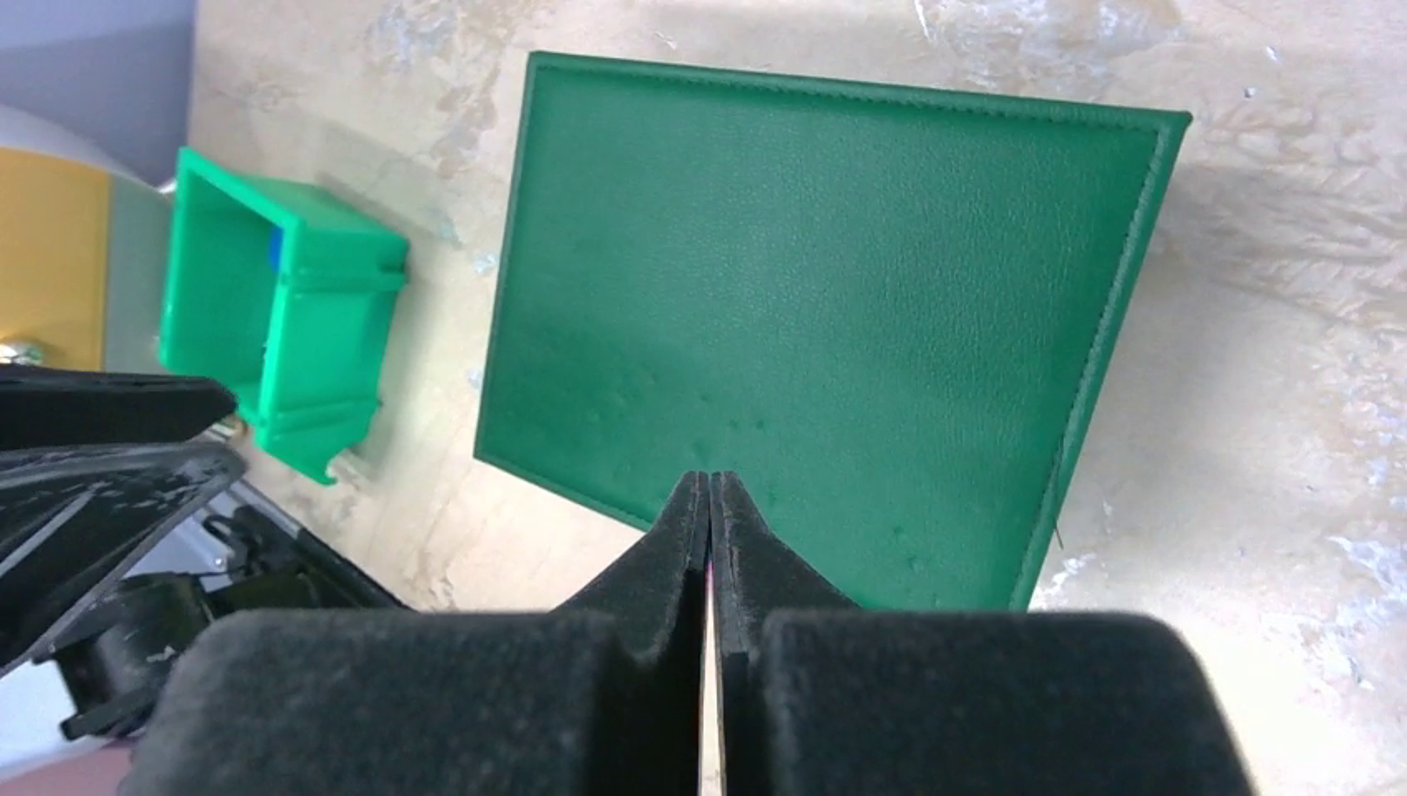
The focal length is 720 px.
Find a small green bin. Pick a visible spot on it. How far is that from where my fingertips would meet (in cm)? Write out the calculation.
Where the fingertips would meet: at (709, 483), depth ≈ 15.0 cm
Small green bin: at (286, 274), depth ≈ 38.2 cm
Forward = object depth - fingertip depth = 38.2 - 15.0 = 23.2 cm
Right of the fingertips ≈ -22.8 cm
Down from the fingertips ≈ -8.8 cm
Straight-line distance = sqrt(forward^2 + right^2 + down^2) = sqrt(23.2^2 + (-22.8)^2 + (-8.8)^2) = 33.7 cm
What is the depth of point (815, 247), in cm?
23.2
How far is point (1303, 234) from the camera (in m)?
0.243
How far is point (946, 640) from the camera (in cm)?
3.3
